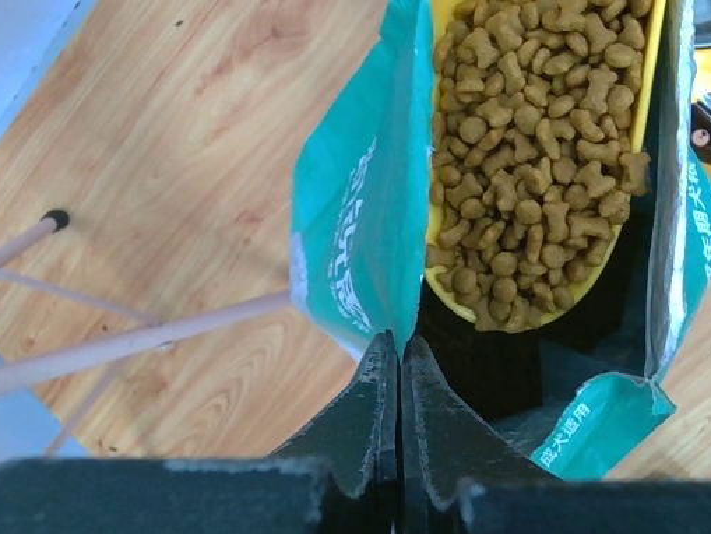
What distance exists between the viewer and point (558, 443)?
0.134 metres

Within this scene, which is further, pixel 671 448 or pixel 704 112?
pixel 671 448

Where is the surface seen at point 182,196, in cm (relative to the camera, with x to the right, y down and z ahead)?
(-15.4, -6.3, 55.9)

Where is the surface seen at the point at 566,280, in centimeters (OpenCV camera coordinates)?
(5.2, 0.3, 14.4)

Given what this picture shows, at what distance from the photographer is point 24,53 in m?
0.588

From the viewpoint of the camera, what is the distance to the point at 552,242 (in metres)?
0.141

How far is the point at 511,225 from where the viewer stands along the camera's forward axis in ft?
0.477

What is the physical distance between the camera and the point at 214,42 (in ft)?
1.765

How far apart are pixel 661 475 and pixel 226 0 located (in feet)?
1.749

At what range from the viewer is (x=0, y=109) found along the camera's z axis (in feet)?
2.007

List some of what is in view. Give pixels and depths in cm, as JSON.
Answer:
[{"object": "pet food", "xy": [534, 116], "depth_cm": 14.0}]

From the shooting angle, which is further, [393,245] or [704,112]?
[704,112]

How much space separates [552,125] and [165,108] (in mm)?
483

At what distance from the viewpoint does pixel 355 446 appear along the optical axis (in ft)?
0.266

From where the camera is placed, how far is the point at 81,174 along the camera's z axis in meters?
0.589

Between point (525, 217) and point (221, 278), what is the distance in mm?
444

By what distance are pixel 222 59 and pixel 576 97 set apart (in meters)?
0.454
